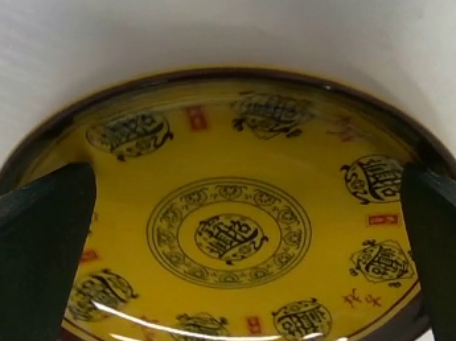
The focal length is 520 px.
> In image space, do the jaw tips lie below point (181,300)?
no
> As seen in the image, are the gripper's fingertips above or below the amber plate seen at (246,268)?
above
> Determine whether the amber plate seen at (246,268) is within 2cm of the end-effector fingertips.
no
